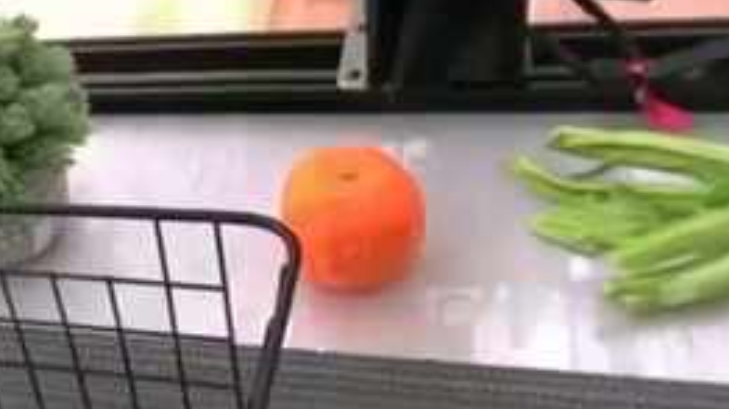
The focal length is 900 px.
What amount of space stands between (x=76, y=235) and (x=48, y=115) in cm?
9.5

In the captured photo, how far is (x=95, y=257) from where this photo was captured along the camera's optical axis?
50.2 cm

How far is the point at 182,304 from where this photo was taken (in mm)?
471

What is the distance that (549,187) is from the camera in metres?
0.52

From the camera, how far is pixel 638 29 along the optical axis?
2.020 feet

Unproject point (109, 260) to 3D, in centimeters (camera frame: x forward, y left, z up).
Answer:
(50.0, 14.5, -3.1)

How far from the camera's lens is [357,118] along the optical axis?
586 millimetres

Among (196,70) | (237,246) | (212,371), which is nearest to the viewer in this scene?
(212,371)

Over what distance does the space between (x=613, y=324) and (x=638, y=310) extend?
0.048 ft

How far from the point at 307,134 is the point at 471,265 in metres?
0.15

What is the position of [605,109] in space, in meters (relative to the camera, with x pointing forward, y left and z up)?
(0.571, -0.134, 0.053)

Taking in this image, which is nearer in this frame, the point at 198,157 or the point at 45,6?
the point at 198,157

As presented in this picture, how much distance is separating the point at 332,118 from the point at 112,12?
0.755ft

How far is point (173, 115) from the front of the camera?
23.68 inches

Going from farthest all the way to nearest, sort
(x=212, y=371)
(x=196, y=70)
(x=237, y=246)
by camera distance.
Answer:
(x=196, y=70) > (x=237, y=246) > (x=212, y=371)

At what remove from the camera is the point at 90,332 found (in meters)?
0.46

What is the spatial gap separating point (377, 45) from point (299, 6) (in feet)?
0.91

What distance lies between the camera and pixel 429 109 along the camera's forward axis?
1.918 ft

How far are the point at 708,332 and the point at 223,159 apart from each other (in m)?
0.28

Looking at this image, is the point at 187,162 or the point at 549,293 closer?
the point at 549,293

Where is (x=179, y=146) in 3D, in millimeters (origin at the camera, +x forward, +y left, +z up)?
(577, 120, 38)

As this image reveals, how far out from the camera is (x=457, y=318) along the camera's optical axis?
1.510ft
